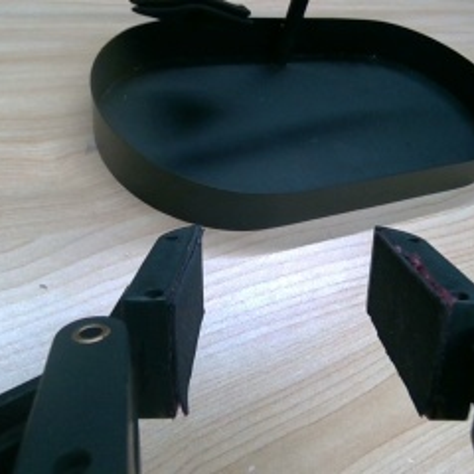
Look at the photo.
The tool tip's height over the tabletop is 8.2 centimetres.
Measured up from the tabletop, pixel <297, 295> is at 0.0 centimetres.
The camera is 17.2 centimetres above the tabletop.
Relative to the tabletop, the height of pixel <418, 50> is 2.1 centimetres.
